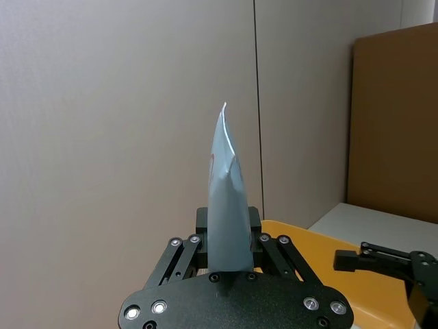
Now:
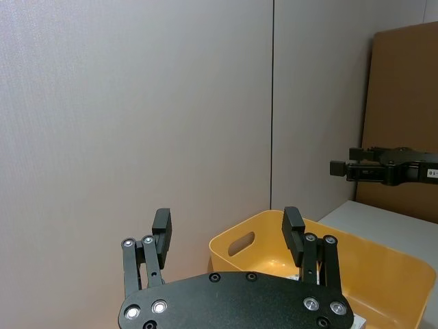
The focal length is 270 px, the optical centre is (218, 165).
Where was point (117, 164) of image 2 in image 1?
[107, 191]
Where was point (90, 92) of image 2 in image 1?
[76, 122]
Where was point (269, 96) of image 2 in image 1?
[256, 109]
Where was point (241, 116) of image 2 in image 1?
[229, 132]
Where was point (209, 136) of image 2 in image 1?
[198, 154]
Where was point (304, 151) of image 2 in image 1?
[294, 159]
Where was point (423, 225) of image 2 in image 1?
[414, 223]
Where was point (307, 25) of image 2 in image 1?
[289, 37]
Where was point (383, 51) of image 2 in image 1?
[364, 57]
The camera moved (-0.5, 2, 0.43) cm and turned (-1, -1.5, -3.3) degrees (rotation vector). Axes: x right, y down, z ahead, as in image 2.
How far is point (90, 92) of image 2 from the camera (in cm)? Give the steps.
Same point in image 1: (76, 122)
Lens distortion: small
Without the rotation = (76, 122) rotated by (1, 1.5, 3.3) degrees = (87, 110)
Parallax in y = 110 - 92 = 18 px
Pixels from centre = 110 - 165 = -55 px
Depth = (focal length * move down - pixels from centre * move ahead) / parallax = (270 * 2 - (-55) * 0.43) / 18 = (540 - (-23.65)) / 18 = 563.65 / 18 = 31.3 cm
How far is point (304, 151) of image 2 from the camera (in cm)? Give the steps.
Same point in image 1: (294, 159)
Lens distortion: small
Without the rotation = (294, 159) rotated by (1, 1.5, 3.3) degrees = (302, 159)
Parallax in y = 159 - 151 = 8 px, too small to triangulate
Depth by eye ≈ 65.4 cm
